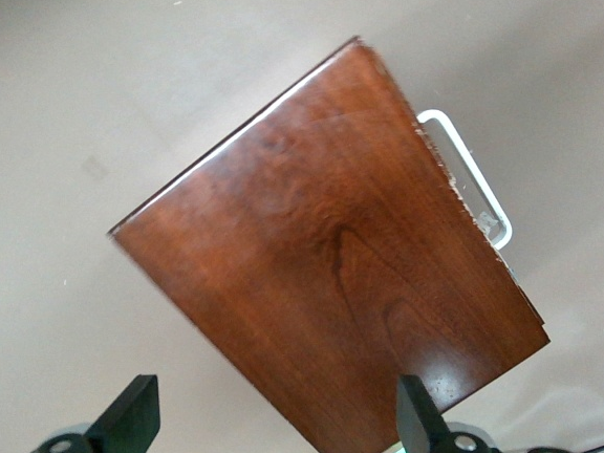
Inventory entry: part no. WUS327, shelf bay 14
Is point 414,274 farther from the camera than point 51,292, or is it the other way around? Point 51,292.
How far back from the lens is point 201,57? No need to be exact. Approximately 0.50 m.
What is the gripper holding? The gripper's jaws are wide apart and don't appear to be holding anything.
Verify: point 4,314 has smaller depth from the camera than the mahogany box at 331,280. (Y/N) N.
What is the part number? WUS327
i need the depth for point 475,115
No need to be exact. Approximately 0.54 m.
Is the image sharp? It is fairly clear but a little soft, with bright glare reflecting off the glossy surfaces.
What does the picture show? A glossy reddish-brown wooden box-like object with a white handle on one side sits on a pale, smooth surface, with two black gripper fingers at the bottom edge.
